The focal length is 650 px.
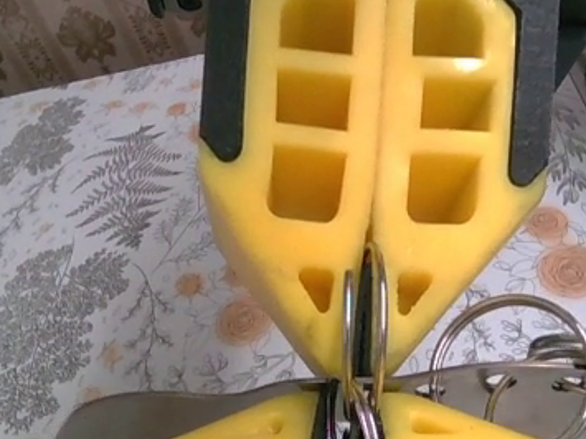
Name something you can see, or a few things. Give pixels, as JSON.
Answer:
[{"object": "thin keyring", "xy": [363, 314]}]

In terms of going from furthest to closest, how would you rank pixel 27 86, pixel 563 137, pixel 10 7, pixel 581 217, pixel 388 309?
pixel 27 86 > pixel 10 7 > pixel 563 137 > pixel 581 217 > pixel 388 309

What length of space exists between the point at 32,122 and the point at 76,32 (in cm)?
13.0

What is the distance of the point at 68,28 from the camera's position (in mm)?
726

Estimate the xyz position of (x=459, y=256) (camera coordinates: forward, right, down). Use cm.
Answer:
(8.9, 2.3, 0.5)

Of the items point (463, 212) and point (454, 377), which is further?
point (454, 377)

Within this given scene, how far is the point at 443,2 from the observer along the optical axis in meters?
0.092

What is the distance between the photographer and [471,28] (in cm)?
9.3

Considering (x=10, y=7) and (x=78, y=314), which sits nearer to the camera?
(x=78, y=314)

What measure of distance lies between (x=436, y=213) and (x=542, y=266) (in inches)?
12.20

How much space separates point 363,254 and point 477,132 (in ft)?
0.078

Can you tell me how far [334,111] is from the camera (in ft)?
0.310

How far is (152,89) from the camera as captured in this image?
2.127 ft

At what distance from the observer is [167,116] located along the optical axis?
60.9cm

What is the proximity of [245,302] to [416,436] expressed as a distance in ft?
1.165

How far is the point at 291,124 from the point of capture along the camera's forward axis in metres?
0.090

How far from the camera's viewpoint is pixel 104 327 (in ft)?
1.464

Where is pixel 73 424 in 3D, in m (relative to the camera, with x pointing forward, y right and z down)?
(0.391, -0.128, 0.120)
